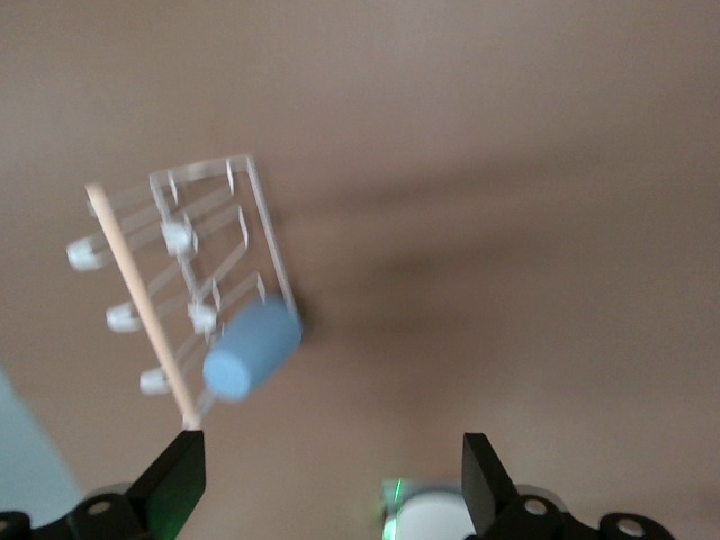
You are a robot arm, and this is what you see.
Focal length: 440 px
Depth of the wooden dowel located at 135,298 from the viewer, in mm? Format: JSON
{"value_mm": 388}
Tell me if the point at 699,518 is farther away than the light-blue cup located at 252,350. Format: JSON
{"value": true}
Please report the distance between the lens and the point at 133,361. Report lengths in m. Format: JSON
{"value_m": 0.650}
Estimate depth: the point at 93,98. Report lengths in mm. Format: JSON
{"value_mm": 491}
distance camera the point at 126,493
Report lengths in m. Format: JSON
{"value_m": 0.114}
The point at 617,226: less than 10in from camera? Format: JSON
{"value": false}
